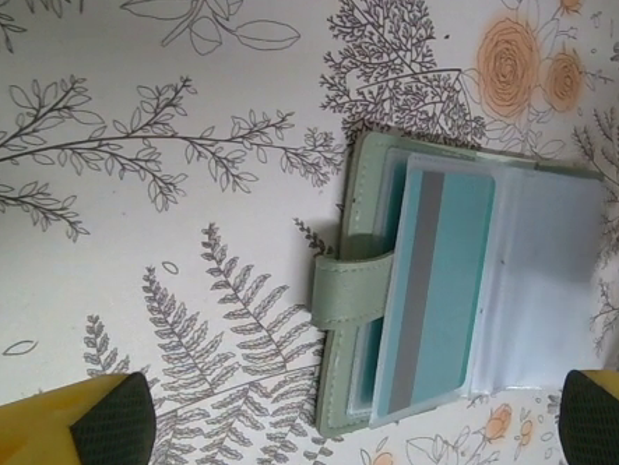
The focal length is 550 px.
What is the distance between the camera and the card holder at pixel 358,282? Round it.
Answer: 17 cm, roughly.
What's the depth to the teal credit card at pixel 449,272? Round it.
Answer: Its depth is about 20 cm.
How far does the camera sit from the surface at 608,239? Round it.
Answer: 28 cm or so.
Checking: how far is the surface at 435,175 from my camera right now? Round it.
Answer: Estimated at 19 cm.
